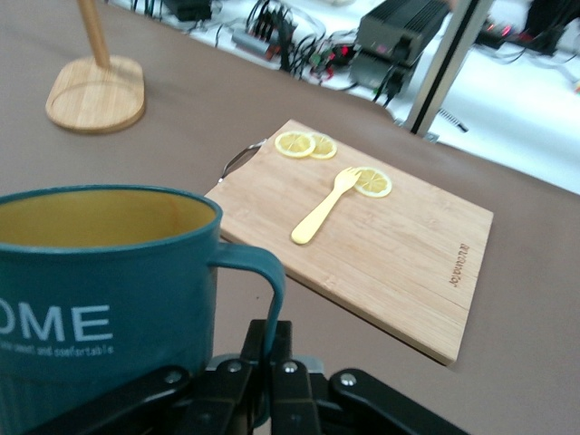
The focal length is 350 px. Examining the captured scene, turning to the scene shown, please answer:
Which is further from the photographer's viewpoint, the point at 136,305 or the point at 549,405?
the point at 549,405

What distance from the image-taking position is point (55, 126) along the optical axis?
502 millimetres

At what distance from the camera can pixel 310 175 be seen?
48.0cm

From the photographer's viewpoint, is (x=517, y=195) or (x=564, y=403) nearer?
(x=564, y=403)

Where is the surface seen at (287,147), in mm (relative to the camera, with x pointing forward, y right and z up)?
(507, -7, 107)

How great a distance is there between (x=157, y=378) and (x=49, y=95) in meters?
0.608

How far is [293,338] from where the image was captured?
13.69 inches

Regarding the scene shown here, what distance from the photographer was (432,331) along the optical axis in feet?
1.164

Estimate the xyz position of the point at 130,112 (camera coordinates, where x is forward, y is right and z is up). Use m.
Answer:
(0.531, -0.248, 0.165)

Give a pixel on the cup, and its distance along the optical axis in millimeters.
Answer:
(101, 273), 90 millimeters

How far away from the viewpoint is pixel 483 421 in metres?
0.320

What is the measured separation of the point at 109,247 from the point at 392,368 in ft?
1.049

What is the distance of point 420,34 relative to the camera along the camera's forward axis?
625mm

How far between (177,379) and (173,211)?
0.214 feet

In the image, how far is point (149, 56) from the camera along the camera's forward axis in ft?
2.184

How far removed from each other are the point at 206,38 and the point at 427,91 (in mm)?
497

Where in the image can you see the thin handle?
[273, 290]

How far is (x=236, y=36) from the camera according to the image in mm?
747
